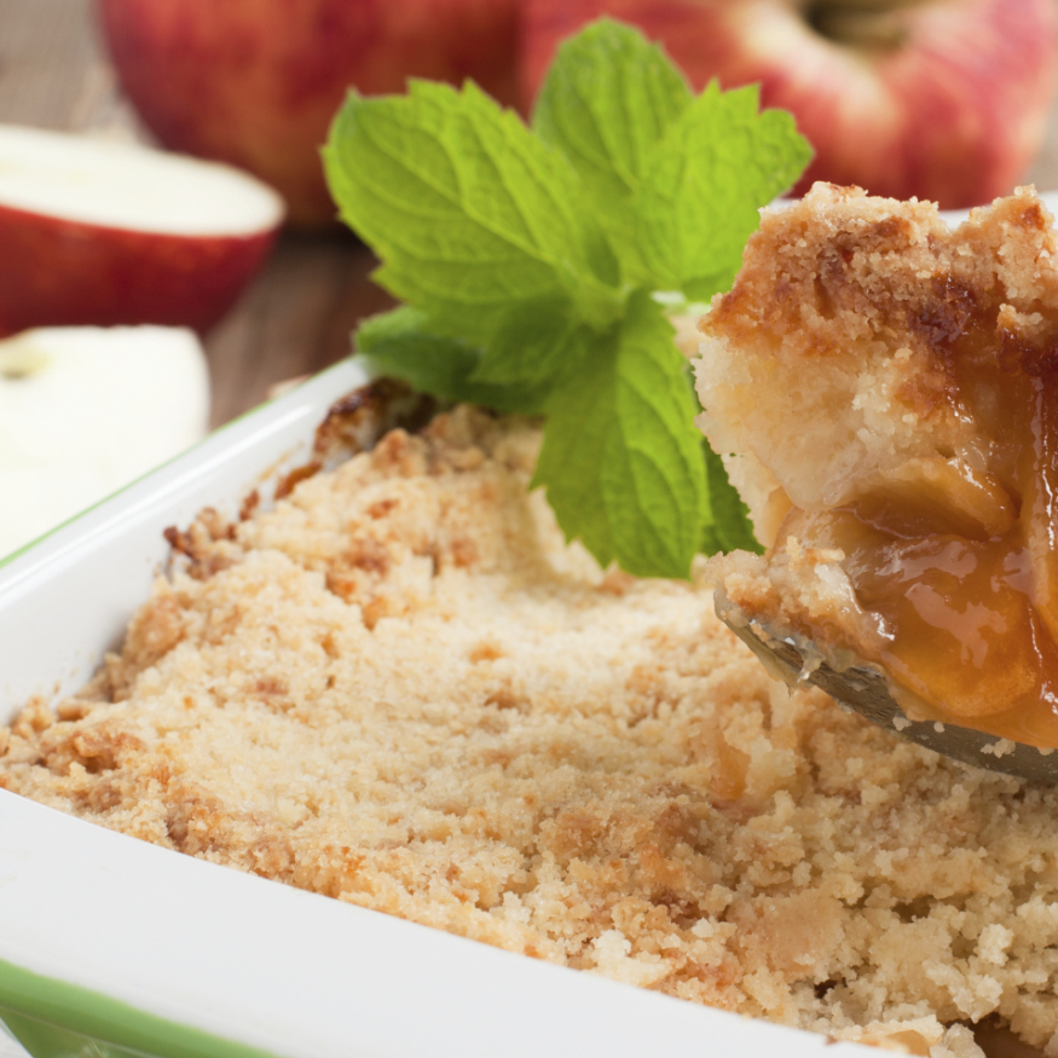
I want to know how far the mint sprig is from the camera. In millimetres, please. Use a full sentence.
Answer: In this image, the depth of the mint sprig is roughly 400 mm.
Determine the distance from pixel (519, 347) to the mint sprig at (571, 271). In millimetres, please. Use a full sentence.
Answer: The segment joining pixel (519, 347) and the mint sprig at (571, 271) has a length of 11 mm.
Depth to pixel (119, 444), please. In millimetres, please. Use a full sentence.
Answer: Pixel (119, 444) is at a depth of 471 mm.
